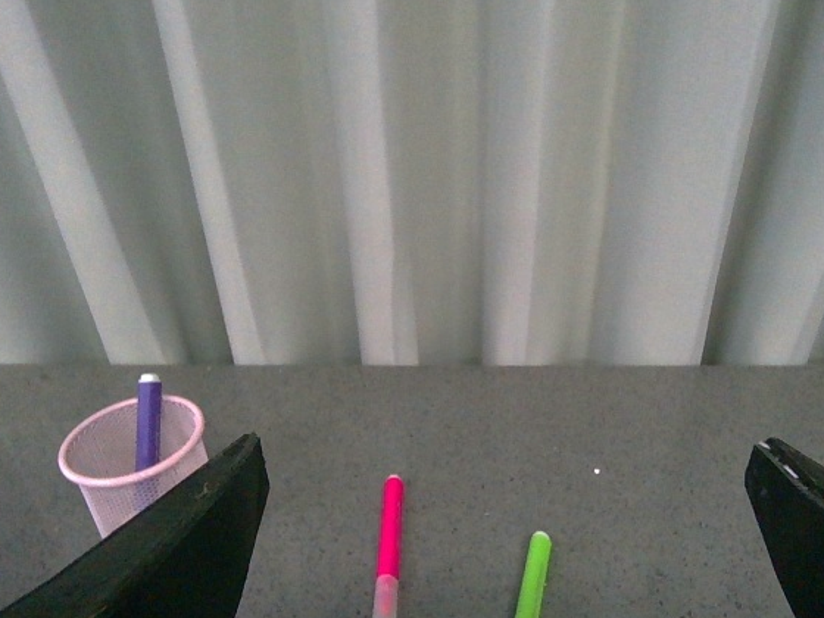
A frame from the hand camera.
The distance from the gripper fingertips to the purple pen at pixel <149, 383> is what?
~39.1 cm

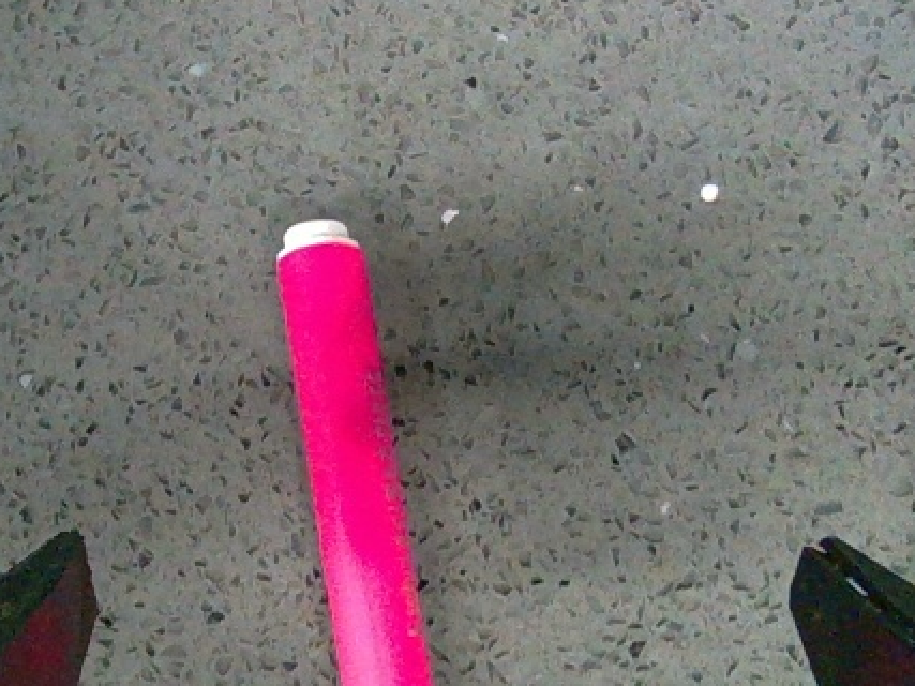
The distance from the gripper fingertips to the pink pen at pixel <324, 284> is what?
~5.9 cm

